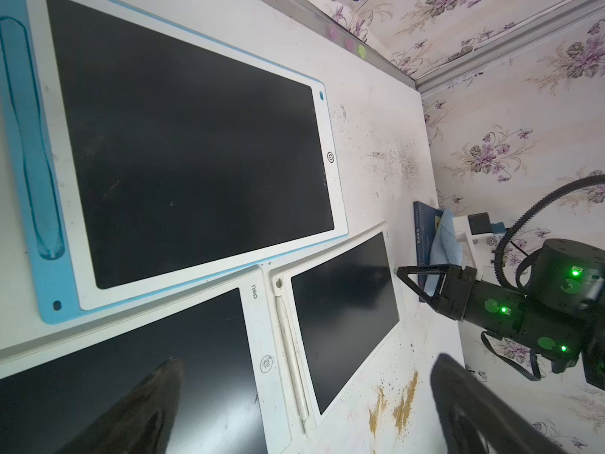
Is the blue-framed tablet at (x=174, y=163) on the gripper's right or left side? left
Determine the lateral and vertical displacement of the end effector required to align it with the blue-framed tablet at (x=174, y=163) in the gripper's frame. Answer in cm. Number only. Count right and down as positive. [-10.0, -3.9]
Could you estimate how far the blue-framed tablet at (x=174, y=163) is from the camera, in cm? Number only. 19.2
